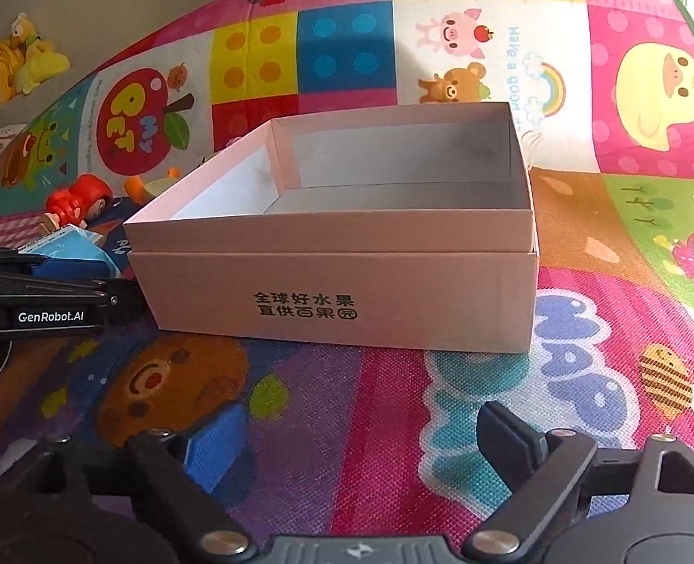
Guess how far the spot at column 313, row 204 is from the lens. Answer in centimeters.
The camera is 36 centimeters from the spot at column 313, row 204.
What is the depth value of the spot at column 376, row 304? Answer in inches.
Maybe 8 inches.
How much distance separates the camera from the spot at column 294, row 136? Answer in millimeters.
Depth: 364 millimeters.
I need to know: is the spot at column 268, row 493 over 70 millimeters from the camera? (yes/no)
yes
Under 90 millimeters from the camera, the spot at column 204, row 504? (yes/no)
yes
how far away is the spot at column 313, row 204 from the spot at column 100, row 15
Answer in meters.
Looks like 1.34 meters.
